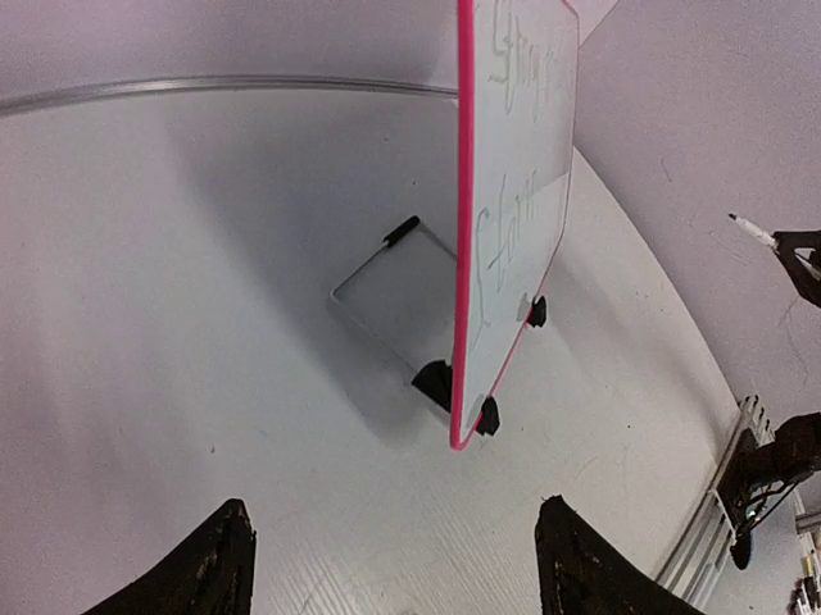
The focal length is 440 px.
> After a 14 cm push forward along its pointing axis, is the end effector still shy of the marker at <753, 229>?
yes
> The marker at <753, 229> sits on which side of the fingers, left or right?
Confirmed: right.
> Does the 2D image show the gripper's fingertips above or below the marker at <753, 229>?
In the 2D image, the gripper's fingertips are below the marker at <753, 229>.
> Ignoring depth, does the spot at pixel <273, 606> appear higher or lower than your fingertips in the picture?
The spot at pixel <273, 606> is lower in the picture.
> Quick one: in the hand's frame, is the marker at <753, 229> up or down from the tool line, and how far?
It's 2.3 cm up.
